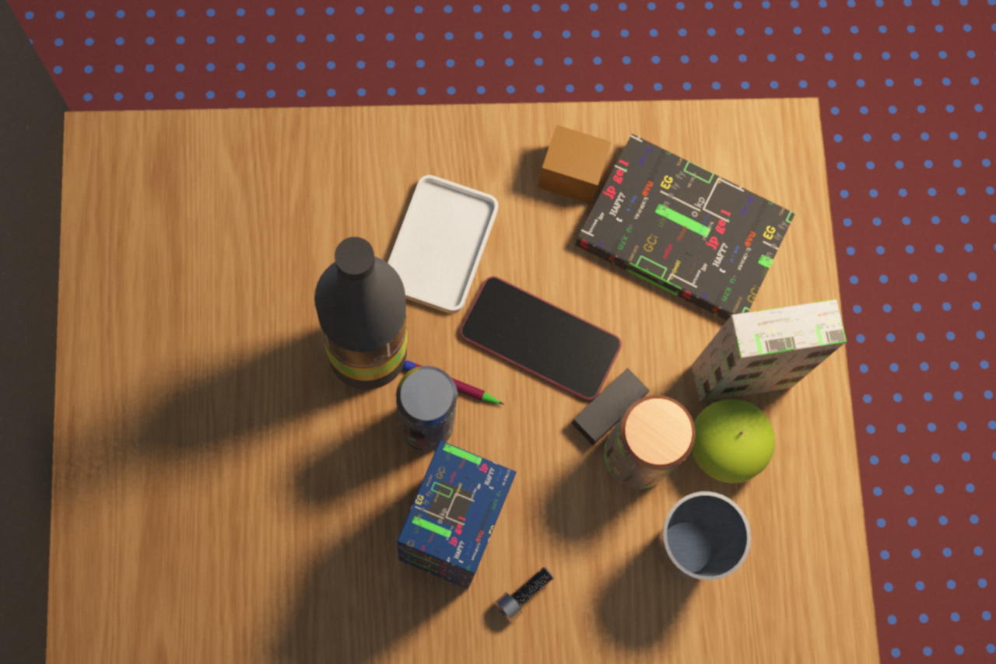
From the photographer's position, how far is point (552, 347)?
4.502 ft

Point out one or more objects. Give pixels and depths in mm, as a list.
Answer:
- bolt [522, 595]: 1301 mm
- phone [540, 338]: 1374 mm

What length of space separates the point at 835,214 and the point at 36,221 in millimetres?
1296

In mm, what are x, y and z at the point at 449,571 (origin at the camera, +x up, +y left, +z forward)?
(-207, 42, 1231)

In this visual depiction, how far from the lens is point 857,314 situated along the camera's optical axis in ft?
7.043

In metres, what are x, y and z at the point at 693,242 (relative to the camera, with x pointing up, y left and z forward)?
(0.087, -0.191, 1.390)

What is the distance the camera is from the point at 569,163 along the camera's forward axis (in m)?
1.373

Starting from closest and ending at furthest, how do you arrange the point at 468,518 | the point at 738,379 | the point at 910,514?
the point at 468,518
the point at 738,379
the point at 910,514

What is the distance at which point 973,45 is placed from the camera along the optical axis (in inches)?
89.46

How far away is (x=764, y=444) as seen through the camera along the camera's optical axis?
1301 mm

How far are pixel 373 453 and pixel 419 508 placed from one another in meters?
0.180

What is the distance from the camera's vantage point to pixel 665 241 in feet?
4.558

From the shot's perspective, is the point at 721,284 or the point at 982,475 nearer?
the point at 721,284

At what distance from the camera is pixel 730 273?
138.5 cm

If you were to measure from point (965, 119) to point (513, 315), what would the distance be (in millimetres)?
1164

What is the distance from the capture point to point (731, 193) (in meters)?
1.406

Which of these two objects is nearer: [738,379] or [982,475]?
[738,379]

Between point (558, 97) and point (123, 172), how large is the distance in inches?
37.50
